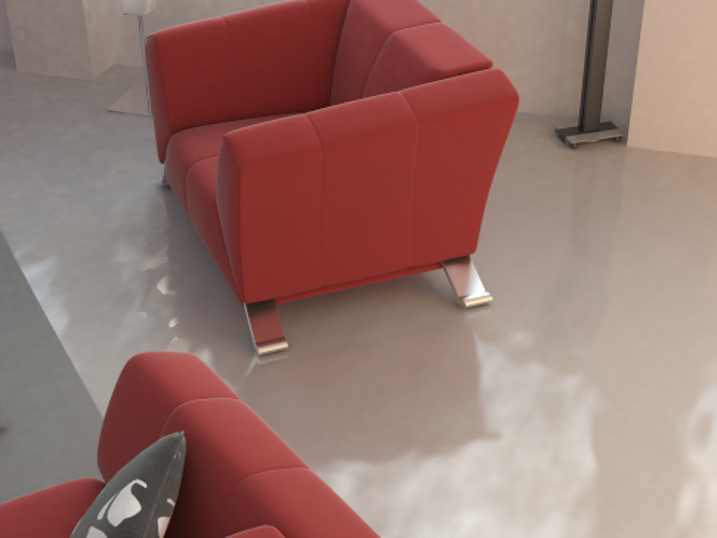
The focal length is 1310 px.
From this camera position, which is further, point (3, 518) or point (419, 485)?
point (419, 485)

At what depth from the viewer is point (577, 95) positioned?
5.53 m

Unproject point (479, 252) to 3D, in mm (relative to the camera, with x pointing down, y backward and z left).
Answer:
(-57, -4668, -425)

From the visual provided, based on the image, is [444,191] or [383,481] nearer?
[383,481]

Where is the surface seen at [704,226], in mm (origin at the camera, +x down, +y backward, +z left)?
(-145, -4798, -1236)

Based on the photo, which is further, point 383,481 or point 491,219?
point 491,219

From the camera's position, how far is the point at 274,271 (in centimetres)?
413

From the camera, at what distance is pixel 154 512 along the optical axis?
2.49 metres

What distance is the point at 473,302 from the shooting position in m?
4.34

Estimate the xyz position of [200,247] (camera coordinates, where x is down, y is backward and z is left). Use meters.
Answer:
(-0.08, -4.72, 0.57)

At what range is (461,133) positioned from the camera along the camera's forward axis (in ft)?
13.4

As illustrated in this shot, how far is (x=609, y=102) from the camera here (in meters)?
5.50

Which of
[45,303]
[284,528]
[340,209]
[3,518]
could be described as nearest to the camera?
[284,528]

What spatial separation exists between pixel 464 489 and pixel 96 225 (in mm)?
1968

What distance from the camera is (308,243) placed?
4.12 m

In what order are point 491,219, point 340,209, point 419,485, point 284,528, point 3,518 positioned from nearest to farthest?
point 284,528, point 3,518, point 419,485, point 340,209, point 491,219

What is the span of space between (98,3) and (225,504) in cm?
390

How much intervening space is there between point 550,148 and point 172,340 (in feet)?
6.27

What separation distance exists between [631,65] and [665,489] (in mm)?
2315

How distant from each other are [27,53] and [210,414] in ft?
12.4

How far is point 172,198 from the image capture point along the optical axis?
504cm

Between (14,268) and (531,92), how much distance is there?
90.1 inches

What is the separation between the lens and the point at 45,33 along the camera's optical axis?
598 centimetres
